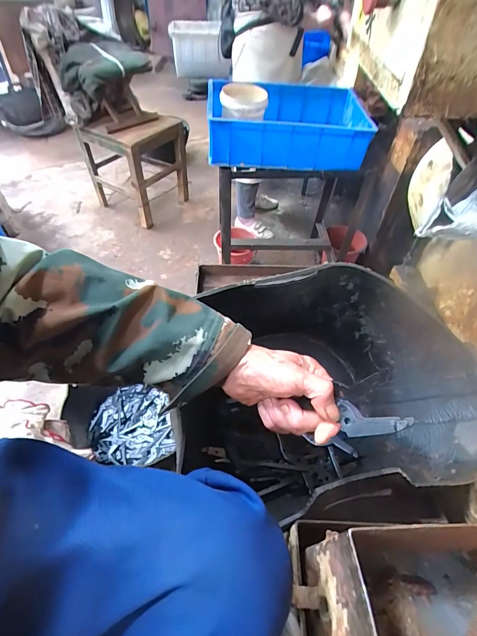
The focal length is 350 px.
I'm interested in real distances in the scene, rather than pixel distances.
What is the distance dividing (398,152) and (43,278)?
147.4 centimetres

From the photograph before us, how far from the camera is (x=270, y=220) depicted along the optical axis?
2.087 meters

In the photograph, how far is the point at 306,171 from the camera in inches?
44.58

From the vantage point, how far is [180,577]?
198 mm

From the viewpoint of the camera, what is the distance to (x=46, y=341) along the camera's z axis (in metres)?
0.316

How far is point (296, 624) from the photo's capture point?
32.3 cm

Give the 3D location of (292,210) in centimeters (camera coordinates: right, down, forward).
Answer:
(35.6, -71.3, 228.2)

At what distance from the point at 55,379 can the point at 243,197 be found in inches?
67.36

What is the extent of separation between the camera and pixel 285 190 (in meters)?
2.332

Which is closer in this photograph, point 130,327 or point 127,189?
point 130,327

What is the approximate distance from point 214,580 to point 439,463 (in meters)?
0.414

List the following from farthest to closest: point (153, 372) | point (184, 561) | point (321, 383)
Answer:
point (153, 372)
point (321, 383)
point (184, 561)

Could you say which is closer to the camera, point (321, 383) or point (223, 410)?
point (321, 383)

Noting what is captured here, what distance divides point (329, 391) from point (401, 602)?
26.7 cm

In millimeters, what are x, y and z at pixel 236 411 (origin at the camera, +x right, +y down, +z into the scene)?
(-4, 164, 606)

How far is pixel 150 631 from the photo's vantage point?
0.641 feet

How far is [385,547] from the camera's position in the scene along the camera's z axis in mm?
398

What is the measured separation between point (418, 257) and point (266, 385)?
20.53 inches

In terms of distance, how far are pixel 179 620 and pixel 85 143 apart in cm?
232.3

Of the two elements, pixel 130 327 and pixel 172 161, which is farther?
pixel 172 161

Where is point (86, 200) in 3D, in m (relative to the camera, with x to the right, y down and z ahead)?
(-1.005, -0.775, 2.281)

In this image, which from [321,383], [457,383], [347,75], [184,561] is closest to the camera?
[184,561]

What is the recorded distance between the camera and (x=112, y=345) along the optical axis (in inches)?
12.99
